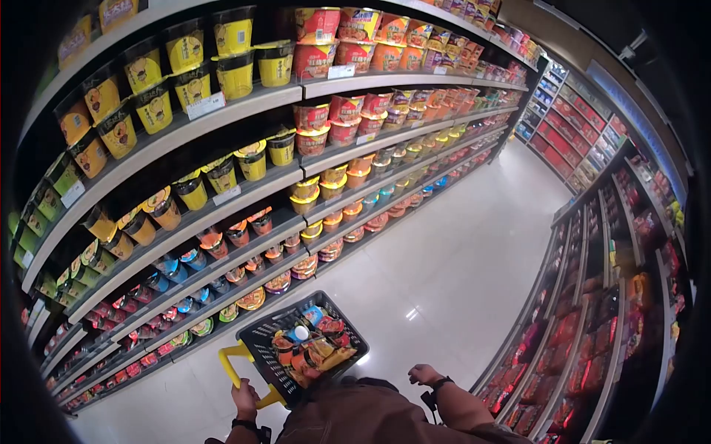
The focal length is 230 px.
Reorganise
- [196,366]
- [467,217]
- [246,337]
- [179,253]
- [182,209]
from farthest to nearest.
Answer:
[467,217]
[196,366]
[246,337]
[179,253]
[182,209]

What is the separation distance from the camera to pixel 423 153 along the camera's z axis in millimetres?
1301

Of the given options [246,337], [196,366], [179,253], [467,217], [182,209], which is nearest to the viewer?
[182,209]

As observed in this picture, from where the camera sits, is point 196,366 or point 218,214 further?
point 196,366

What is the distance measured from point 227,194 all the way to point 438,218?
1.70 meters

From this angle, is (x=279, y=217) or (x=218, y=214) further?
(x=279, y=217)

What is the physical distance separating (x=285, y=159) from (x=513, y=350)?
188.7 centimetres

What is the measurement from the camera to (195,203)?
1.801 ft

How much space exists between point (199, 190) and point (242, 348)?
1.882 ft

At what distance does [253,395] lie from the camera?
466 millimetres

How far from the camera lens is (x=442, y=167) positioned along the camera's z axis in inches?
68.90

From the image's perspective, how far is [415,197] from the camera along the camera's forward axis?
1717 millimetres

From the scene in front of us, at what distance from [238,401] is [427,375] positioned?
539 millimetres

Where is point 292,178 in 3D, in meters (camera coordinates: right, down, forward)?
(-0.205, -0.161, 0.726)

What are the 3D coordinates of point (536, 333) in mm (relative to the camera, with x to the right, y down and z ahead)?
(1351, 789, 1147)

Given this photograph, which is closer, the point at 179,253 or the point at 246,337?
the point at 179,253

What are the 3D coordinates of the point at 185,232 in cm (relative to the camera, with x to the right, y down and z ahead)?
(-52.1, 1.6, 56.0)

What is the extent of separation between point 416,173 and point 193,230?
131.0 centimetres

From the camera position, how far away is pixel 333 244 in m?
1.33

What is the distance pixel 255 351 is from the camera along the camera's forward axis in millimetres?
753

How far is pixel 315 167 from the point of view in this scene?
737 millimetres

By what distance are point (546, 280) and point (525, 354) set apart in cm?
96.9

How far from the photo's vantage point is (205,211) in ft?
1.91
